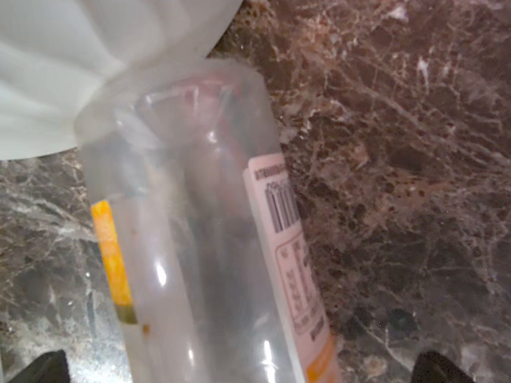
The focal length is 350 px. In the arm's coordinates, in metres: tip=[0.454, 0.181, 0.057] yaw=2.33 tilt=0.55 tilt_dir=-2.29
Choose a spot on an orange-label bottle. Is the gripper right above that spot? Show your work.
Orange-label bottle: at (212, 260)
Where the gripper would land: (233, 372)
Error right in the picture ≈ -0.004 m
Error up in the picture ≈ 0.030 m
Picture right, in the arm's axes = (cos(yaw), sin(yaw)) = (cos(2.33), sin(2.33)) = (-0.688, 0.725)
Picture up, in the arm's axes = (-sin(yaw), cos(yaw)) = (-0.725, -0.688)
Move = error right * picture right + error up * picture up = -0.004 * (-0.688, 0.725) + 0.030 * (-0.725, -0.688) = (-0.019, -0.024) m
Goal = tip + move = (0.454, 0.181) + (-0.019, -0.024) = (0.435, 0.157) m
Distance to move = sqrt((-0.019)^2 + (-0.024)^2) = 0.031 m
Lined up (within 0.02 m)? 0.031 >= 0.02, so no
